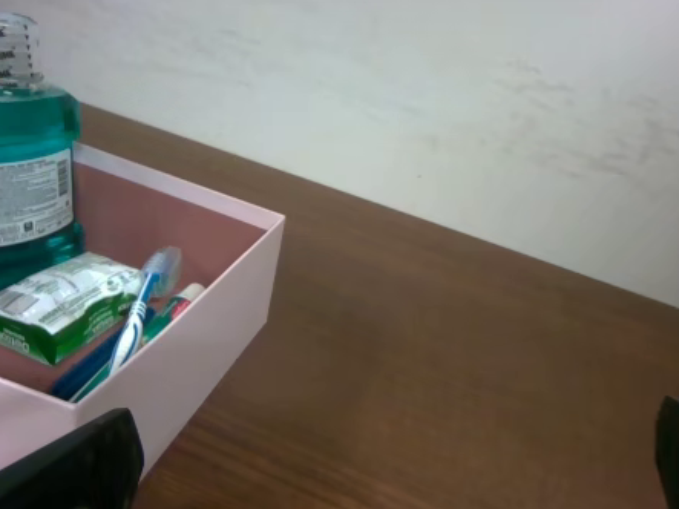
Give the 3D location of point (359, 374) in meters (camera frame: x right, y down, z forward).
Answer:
(0.015, 0.087, 0.361)

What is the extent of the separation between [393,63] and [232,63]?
20.0 cm

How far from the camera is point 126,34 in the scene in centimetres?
64.2

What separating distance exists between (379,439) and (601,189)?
40.7 cm

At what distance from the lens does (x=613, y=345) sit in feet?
1.53

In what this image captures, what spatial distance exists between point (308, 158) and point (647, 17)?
0.40m

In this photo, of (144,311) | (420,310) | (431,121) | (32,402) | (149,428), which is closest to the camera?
(32,402)

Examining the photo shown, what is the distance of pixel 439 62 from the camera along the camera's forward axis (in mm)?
543

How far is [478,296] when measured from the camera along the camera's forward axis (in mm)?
492

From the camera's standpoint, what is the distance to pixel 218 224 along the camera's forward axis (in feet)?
1.18

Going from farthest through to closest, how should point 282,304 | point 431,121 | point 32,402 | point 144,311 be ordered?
point 431,121 → point 282,304 → point 144,311 → point 32,402

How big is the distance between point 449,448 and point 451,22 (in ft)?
1.41

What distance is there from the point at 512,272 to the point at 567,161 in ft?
0.46

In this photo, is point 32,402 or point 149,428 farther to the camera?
point 149,428

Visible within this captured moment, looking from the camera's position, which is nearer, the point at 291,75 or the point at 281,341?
the point at 281,341

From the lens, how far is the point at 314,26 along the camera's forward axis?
1.866 ft

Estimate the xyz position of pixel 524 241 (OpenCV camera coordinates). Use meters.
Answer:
(0.230, -0.016, 0.599)

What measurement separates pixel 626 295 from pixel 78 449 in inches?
24.63

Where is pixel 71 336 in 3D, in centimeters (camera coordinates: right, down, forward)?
(-15.8, 4.9, 30.6)

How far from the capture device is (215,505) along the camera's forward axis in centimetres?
25.8

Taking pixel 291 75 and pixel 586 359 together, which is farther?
pixel 291 75

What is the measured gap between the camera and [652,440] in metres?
0.36

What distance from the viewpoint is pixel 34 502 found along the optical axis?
71mm
